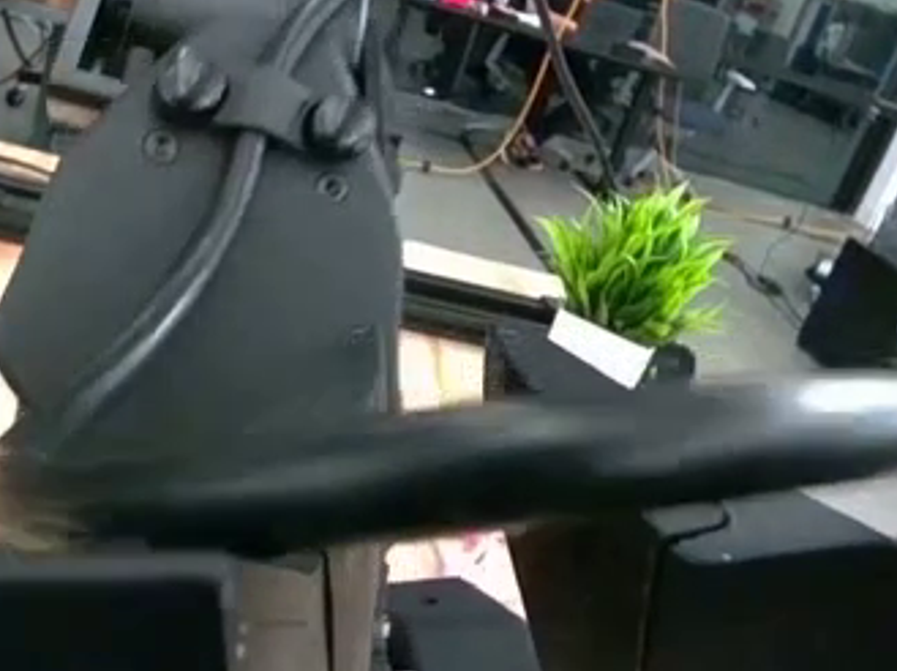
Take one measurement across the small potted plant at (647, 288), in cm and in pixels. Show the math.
Physical size: about 9.6 cm
Edge pixels: (566, 292), (710, 285)
Apparent size = sqrt((710 - 566)^2 + (292 - 285)^2) = 144 px
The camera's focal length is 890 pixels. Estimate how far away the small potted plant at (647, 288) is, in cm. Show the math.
Depth = focal length * physical size / apparent size = 890 * 9.6 / 144 = 59.3 cm
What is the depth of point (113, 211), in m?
0.138
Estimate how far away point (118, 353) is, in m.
0.126
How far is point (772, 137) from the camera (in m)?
5.067
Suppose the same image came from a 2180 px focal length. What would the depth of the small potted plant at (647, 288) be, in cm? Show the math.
Depth = focal length * physical size / apparent size = 2180 * 9.6 / 144 = 145.3 cm
